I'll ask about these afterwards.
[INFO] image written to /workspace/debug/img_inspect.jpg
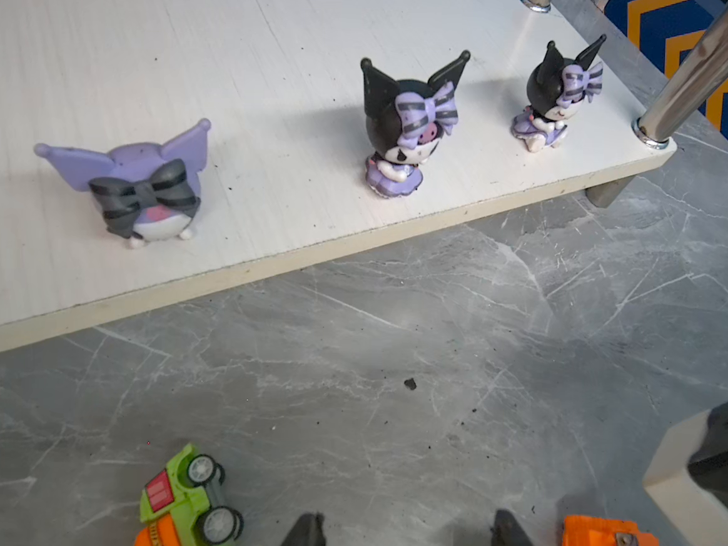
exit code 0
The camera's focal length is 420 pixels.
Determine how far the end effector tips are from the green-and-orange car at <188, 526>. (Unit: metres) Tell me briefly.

Roughly 0.117m.

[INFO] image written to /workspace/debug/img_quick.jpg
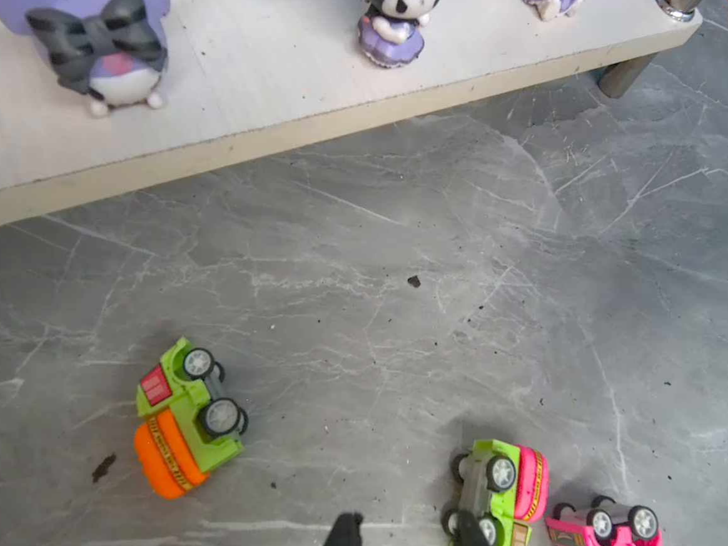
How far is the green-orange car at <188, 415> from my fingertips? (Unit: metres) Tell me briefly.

0.106m away.

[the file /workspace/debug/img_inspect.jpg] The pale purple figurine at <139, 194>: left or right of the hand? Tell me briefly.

That's left.

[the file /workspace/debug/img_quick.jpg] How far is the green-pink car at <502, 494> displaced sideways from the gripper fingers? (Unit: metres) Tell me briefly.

Estimate: 0.042m to the right.

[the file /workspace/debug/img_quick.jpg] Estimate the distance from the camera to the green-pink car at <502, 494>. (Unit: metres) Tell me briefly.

The depth is 0.178m.

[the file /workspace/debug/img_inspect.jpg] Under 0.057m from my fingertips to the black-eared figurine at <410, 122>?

No

